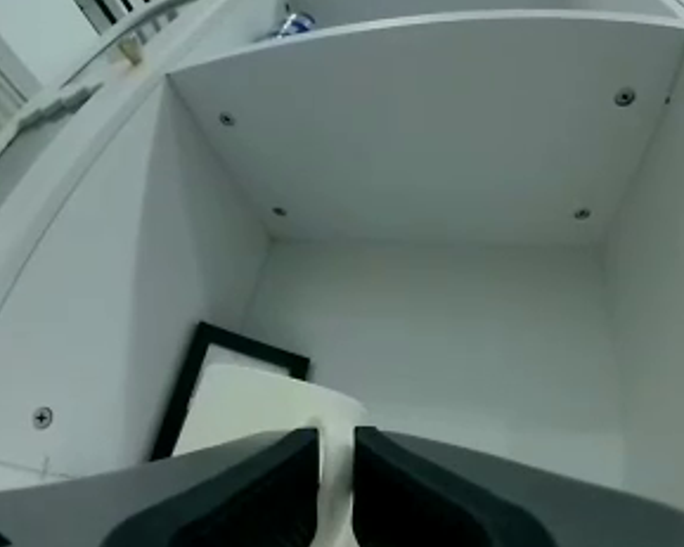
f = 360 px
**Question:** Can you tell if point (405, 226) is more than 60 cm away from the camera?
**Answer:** no

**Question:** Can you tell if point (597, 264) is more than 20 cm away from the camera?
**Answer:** yes

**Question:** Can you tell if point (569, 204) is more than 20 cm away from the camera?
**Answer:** yes

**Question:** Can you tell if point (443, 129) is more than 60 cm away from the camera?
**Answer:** no

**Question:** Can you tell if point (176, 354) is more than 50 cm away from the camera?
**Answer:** no

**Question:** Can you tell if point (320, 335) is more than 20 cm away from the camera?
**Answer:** yes

